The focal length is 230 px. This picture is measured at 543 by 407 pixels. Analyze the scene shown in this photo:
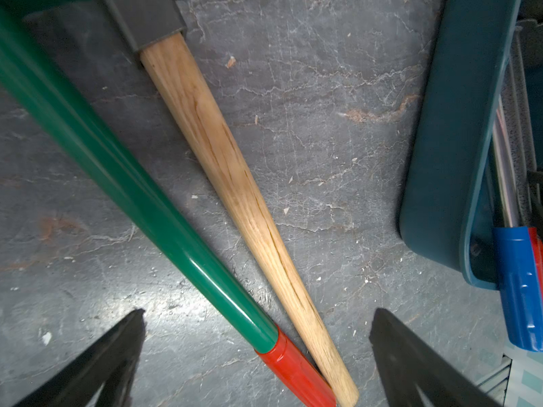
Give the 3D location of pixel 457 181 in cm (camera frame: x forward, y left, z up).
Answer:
(21.8, -16.8, 1.9)

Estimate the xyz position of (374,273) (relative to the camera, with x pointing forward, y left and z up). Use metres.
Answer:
(0.269, -0.116, -0.074)

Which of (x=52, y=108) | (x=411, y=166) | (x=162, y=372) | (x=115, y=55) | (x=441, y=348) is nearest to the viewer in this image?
(x=52, y=108)

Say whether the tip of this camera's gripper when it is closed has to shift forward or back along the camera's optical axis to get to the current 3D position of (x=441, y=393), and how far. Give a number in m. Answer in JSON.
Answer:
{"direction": "back", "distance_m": 0.031}

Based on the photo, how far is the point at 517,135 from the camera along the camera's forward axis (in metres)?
0.258

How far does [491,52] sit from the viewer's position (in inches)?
8.29

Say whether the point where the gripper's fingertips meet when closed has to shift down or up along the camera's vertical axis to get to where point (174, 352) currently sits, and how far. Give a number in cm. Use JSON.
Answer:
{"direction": "down", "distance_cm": 5.0}

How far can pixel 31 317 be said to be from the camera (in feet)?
0.377

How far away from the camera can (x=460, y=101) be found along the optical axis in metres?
0.228

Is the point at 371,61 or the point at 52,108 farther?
the point at 371,61

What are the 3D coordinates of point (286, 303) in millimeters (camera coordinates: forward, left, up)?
(181, -12, -73)

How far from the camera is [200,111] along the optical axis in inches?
4.74

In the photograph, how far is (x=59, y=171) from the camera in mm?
113

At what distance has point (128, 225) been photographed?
0.437ft

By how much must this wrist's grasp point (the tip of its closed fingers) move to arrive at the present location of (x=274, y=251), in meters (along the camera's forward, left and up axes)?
(0.067, -0.008, 0.016)

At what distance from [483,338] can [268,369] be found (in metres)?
0.515

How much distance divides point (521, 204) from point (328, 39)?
255 millimetres

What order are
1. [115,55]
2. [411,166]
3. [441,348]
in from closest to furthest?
[115,55] → [411,166] → [441,348]

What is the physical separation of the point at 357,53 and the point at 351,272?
0.658 ft

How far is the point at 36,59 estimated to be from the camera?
8.6 centimetres

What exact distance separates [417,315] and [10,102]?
0.443m

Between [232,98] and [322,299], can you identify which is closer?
[232,98]

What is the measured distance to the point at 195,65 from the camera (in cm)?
11.7

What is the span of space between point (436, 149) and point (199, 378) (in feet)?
0.958

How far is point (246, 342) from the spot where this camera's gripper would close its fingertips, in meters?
0.111

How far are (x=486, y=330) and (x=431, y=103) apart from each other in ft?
1.569
